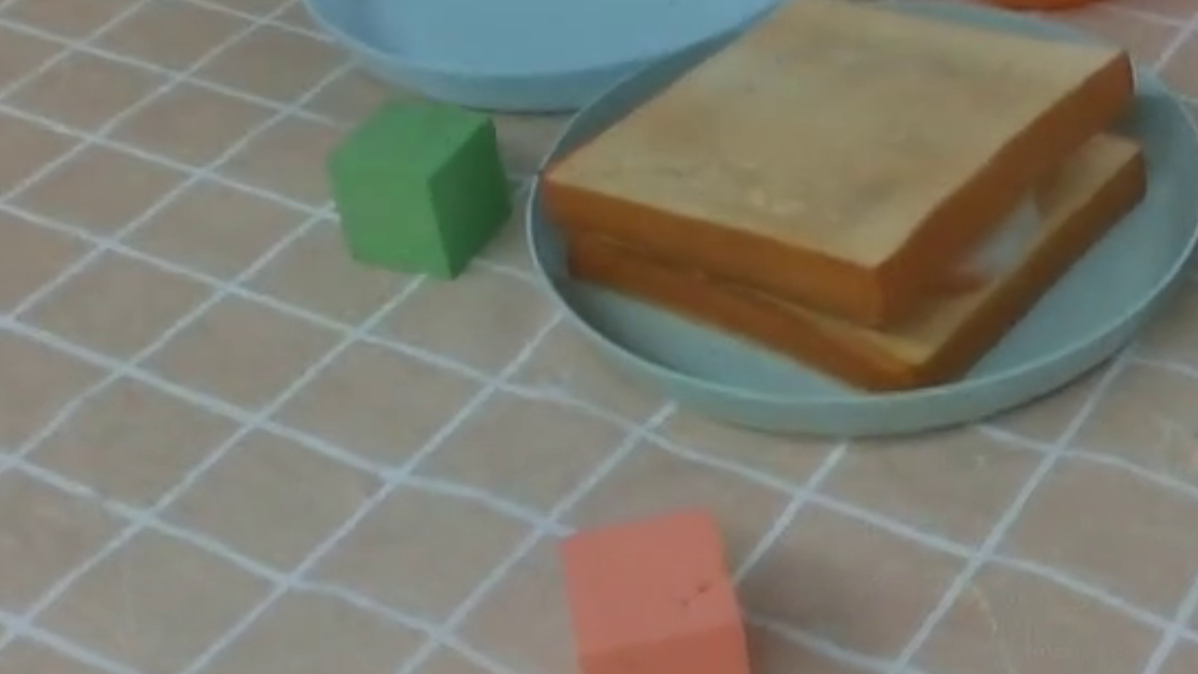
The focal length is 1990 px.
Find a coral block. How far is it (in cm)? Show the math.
Pixel: (648, 576)
Opposite edges: (577, 652), (740, 619)
Apparent size = √((740 − 577)² + (652 − 619)²) = 166 px
Real size ≈ 3.4 cm
Depth = focal length × real size / apparent size = 1990 × 3.4 / 166 = 40.8 cm
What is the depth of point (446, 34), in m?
0.661
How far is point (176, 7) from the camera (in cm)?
69.5
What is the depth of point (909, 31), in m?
0.553
